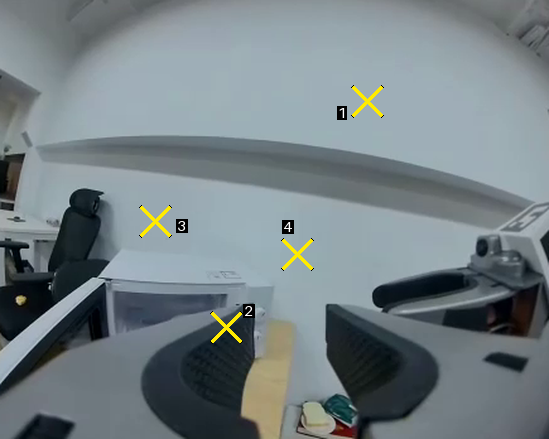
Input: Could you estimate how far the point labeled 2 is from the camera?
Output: Around 0.092 m.
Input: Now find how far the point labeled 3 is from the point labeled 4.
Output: Around 0.814 m.
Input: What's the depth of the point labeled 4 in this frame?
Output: Around 0.854 m.
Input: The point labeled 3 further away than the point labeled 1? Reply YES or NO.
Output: YES.
